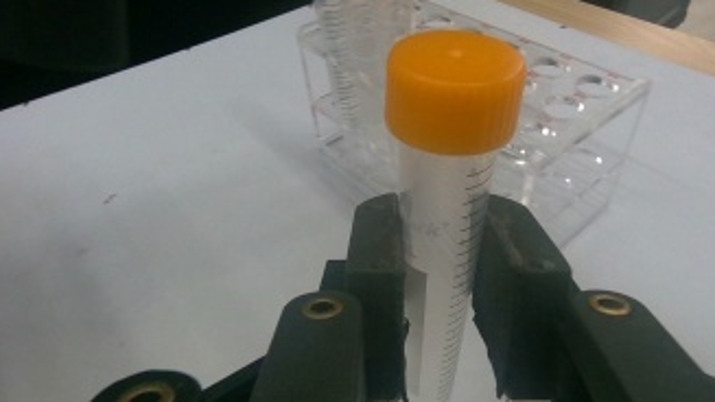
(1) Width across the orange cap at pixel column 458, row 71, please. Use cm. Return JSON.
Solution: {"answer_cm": 1.7}
